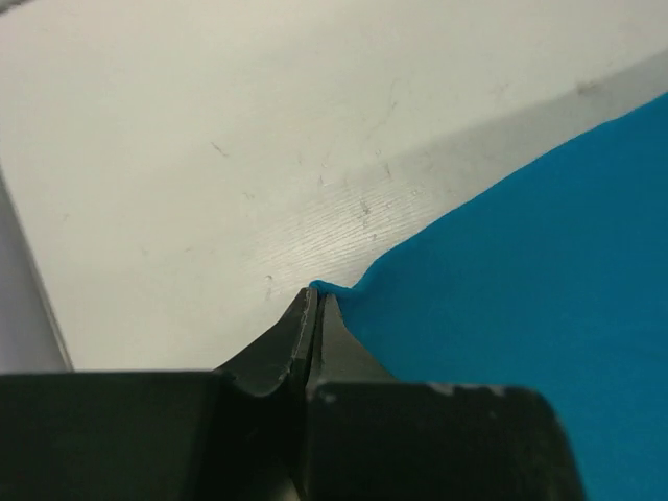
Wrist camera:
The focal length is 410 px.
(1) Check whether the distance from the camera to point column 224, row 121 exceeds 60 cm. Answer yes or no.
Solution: no
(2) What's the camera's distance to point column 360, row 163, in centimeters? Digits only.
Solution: 33.7
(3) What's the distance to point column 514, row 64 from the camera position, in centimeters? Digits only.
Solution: 32.5
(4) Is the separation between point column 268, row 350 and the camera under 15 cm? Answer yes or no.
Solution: yes
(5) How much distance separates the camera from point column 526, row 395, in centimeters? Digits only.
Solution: 3.3
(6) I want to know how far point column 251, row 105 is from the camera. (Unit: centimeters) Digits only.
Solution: 34.7
